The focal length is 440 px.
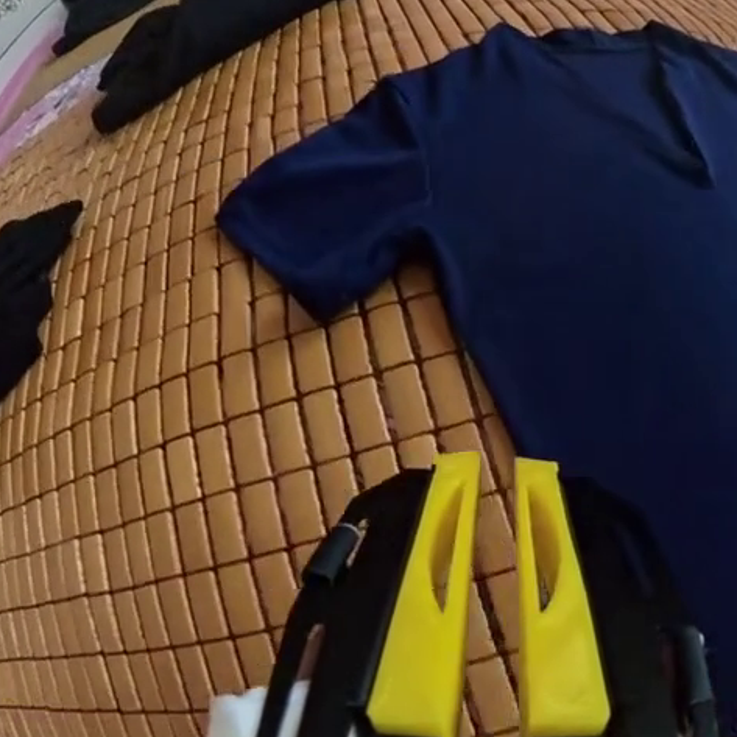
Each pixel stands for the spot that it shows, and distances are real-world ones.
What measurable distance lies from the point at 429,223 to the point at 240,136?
26.5 cm

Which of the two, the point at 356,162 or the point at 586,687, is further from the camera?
the point at 356,162

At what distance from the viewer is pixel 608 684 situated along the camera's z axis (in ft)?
0.16

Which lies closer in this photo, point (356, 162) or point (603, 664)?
point (603, 664)

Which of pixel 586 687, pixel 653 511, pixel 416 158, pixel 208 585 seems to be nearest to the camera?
pixel 586 687

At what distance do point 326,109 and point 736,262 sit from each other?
0.42 meters

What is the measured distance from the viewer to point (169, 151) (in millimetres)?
493

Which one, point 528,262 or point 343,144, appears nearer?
point 528,262

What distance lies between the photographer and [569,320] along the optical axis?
11.28 inches

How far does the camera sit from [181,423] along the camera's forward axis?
0.34 m

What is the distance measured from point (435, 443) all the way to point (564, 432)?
0.09 meters

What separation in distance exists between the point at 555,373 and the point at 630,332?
0.07m

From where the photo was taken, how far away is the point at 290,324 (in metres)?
0.34

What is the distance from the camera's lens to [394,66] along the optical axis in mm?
455

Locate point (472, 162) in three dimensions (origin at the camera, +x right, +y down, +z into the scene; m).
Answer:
(0.081, -0.183, 0.364)

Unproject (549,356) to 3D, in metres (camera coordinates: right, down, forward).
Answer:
(0.120, -0.011, 0.280)

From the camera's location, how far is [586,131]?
1.177 feet

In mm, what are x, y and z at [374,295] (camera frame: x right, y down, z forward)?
(3, -54, 332)

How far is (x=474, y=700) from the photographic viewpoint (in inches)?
8.27

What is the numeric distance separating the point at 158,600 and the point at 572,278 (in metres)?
0.40

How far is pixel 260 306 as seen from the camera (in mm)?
360

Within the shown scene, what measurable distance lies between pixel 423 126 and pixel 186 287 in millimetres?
254

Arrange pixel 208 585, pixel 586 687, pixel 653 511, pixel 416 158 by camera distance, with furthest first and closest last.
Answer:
pixel 416 158, pixel 208 585, pixel 653 511, pixel 586 687
